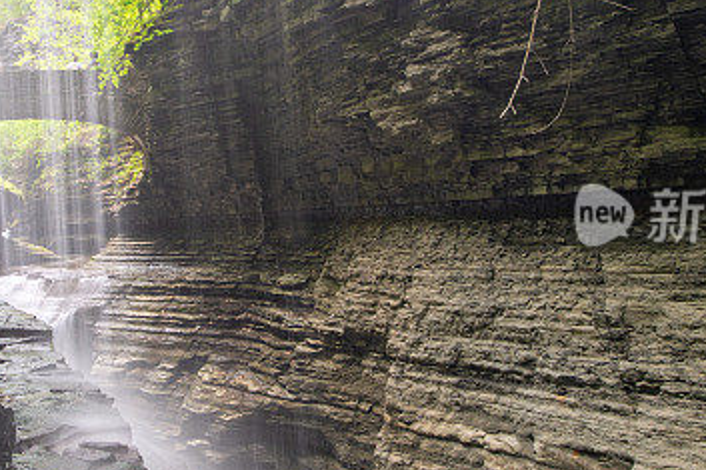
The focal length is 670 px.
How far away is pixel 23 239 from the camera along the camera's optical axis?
93.4 ft

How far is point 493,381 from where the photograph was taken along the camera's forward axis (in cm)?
718

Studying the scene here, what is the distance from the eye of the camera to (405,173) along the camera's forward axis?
8.82 meters

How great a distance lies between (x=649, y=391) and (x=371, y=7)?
526 cm

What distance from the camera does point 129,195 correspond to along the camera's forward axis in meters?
14.9

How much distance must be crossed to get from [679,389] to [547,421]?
3.64 feet

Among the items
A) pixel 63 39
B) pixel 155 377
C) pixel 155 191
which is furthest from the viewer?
pixel 63 39

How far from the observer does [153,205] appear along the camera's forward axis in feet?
45.4

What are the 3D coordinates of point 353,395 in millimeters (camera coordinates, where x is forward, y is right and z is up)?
(8701, -91, -1996)

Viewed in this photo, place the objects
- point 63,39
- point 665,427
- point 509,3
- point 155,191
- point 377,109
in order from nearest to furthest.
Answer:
point 665,427 → point 509,3 → point 377,109 → point 155,191 → point 63,39

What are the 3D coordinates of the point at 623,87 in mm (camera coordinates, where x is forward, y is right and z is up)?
(7016, 2448, 1421)

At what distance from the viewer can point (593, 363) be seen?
663cm

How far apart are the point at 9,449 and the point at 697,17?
262 inches

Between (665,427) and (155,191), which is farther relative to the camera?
(155,191)

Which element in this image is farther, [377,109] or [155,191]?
[155,191]

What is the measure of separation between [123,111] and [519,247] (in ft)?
35.1

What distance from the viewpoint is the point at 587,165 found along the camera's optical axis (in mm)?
7275

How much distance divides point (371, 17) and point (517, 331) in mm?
4221

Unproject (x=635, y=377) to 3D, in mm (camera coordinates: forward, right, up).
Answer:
(6332, 2268, -1182)

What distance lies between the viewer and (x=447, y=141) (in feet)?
26.9

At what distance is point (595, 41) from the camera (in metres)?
7.07

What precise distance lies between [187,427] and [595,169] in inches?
270
